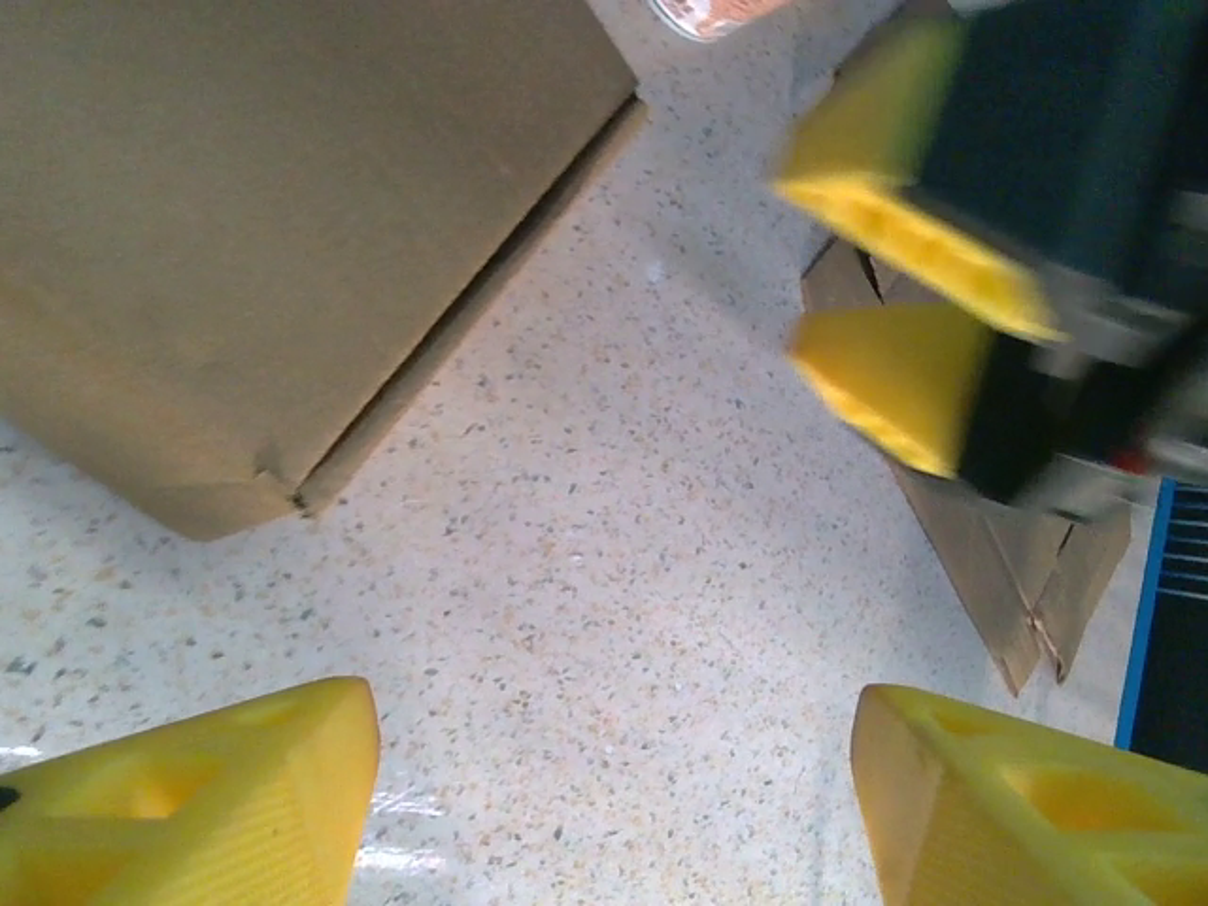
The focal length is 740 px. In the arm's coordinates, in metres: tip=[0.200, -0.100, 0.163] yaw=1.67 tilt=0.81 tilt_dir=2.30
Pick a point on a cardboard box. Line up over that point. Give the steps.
Cardboard box: at (270, 199)
Going straight down, the gripper lands at: (275, 557)
Gap right in the picture: about -0.014 m
Gap up in the picture: about 0.087 m
Picture right, in the arm's axes = (cos(yaw), sin(yaw)) = (cos(1.67), sin(1.67)) = (-0.099, 0.995)
Picture up, in the arm's axes = (-sin(yaw), cos(yaw)) = (-0.995, -0.099)
Move = gap right * picture right + gap up * picture up = -0.014 * (-0.099, 0.995) + 0.087 * (-0.995, -0.099) = (-0.085, -0.023) m
New position = tip + move = (0.200, -0.100) + (-0.085, -0.023) = (0.115, -0.123) m
Distance to move = sqrt((-0.085)^2 + (-0.023)^2) = 0.088 m
Already lined up (within 0.02 m)? 0.088 >= 0.02, so no
